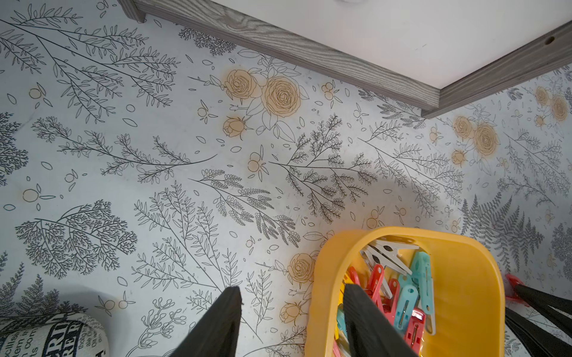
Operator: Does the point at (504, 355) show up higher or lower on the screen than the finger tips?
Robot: Lower.
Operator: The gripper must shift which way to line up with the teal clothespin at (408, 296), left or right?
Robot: Right.
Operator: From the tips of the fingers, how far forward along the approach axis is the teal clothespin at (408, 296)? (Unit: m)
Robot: About 0.067 m.
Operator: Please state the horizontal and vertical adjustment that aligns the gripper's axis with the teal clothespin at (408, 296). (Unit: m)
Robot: 0.117 m right, 0.099 m down.
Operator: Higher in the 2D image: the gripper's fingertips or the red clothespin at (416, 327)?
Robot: The gripper's fingertips.
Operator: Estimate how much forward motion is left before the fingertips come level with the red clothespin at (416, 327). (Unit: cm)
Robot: About 5.2 cm.
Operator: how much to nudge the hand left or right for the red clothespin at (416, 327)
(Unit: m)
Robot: 0.124 m right.
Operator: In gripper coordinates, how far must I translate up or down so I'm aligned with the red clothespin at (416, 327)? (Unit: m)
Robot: 0.124 m down.
